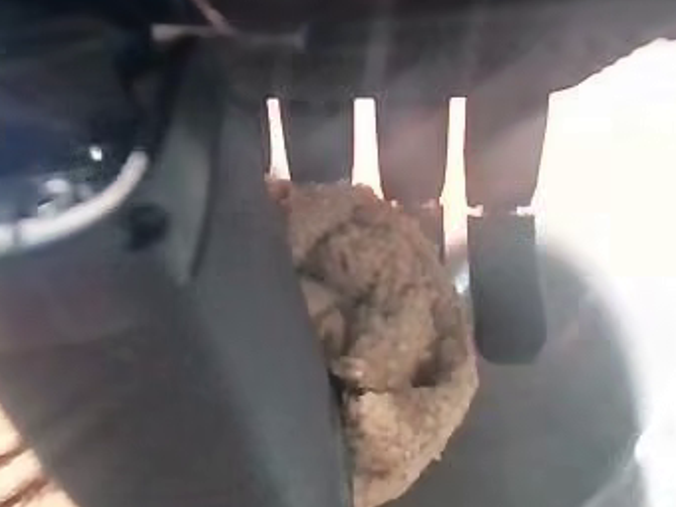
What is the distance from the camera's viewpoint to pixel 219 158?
62mm

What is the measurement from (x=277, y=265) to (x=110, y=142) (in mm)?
26

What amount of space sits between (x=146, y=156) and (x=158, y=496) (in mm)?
43

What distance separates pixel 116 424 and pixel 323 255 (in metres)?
0.052

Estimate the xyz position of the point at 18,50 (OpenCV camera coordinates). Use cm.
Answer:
(-2.9, -1.8, 5.5)

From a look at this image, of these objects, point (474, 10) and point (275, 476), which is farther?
point (275, 476)

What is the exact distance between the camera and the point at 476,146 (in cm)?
10.5

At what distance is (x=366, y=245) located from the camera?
0.112m

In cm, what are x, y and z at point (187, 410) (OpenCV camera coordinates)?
(-1.6, 1.7, 6.5)

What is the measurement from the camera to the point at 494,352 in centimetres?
12.5

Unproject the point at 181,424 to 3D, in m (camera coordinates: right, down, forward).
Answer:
(-0.017, 0.019, 0.066)

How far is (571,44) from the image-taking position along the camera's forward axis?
0.204ft

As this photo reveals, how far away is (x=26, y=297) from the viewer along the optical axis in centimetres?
5.4

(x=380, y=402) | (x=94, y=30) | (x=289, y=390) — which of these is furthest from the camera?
(x=380, y=402)

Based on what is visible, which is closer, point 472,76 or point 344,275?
point 472,76

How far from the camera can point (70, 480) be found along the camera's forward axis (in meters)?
0.071

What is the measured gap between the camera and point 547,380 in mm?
163

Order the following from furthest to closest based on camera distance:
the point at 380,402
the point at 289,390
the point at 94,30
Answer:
the point at 380,402 → the point at 289,390 → the point at 94,30

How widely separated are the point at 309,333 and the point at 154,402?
0.027m

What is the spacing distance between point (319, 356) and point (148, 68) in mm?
48

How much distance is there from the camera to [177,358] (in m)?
0.061

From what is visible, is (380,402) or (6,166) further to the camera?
(380,402)

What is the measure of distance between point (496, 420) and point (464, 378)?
0.195 ft
